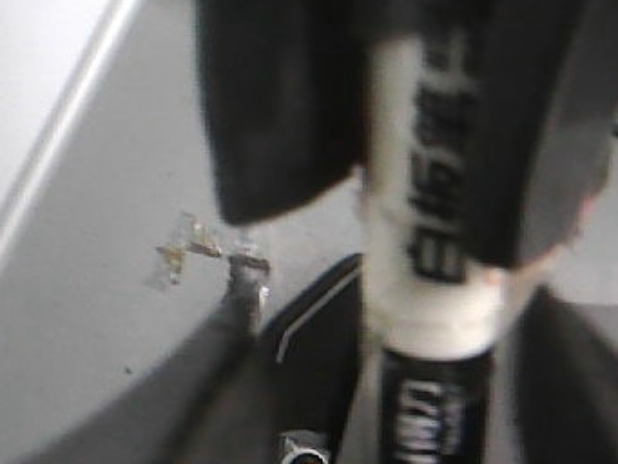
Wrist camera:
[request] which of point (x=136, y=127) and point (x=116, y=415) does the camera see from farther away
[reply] point (x=136, y=127)
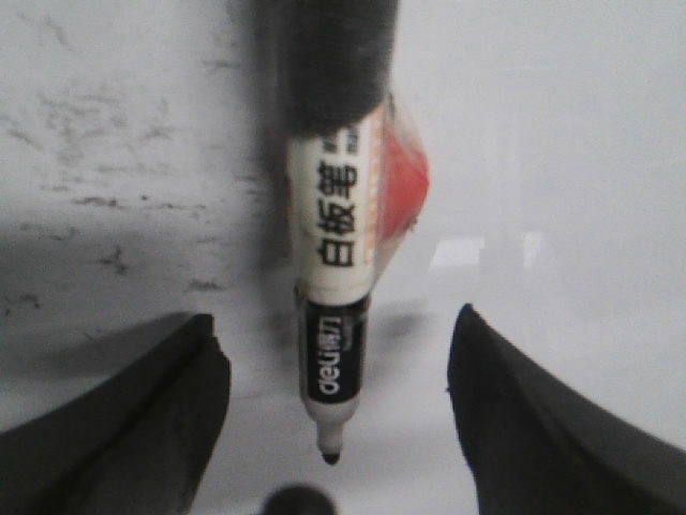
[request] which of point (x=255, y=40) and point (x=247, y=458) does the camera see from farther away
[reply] point (x=247, y=458)
